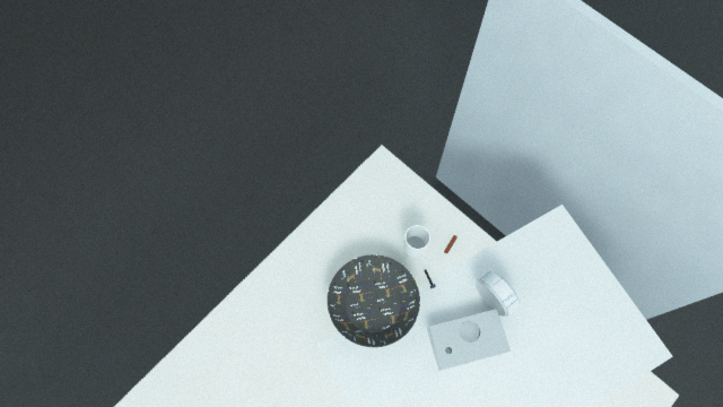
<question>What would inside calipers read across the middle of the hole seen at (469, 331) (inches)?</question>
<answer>1.5</answer>
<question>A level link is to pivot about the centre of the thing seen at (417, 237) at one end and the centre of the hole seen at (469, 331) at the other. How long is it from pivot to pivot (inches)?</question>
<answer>7.6</answer>
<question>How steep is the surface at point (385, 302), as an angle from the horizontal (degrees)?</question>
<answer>0</answer>
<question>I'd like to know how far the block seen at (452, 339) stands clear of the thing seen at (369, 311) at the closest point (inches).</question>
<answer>1.2</answer>
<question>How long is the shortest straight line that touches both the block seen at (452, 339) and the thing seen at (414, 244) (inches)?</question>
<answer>5.4</answer>
